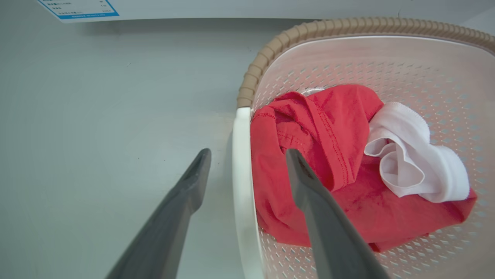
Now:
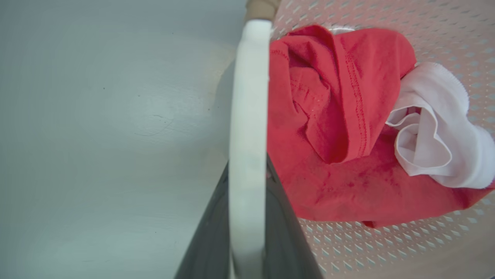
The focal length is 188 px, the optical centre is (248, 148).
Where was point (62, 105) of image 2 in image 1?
[104, 171]
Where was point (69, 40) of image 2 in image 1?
[112, 123]
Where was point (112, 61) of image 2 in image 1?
[143, 135]
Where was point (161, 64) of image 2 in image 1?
[180, 133]
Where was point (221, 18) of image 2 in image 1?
[223, 95]
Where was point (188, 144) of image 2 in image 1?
[203, 194]
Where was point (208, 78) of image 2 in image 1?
[216, 139]
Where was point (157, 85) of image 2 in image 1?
[177, 149]
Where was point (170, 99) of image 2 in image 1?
[188, 159]
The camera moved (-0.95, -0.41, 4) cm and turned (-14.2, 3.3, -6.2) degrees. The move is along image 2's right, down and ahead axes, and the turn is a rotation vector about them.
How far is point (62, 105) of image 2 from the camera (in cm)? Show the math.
In image 1: (104, 171)
Lens distortion: too large to triangulate
Estimated depth ≈ 16.9 cm
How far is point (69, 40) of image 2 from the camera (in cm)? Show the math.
In image 1: (112, 123)
Lens distortion: too large to triangulate
Estimated depth ≈ 15.8 cm
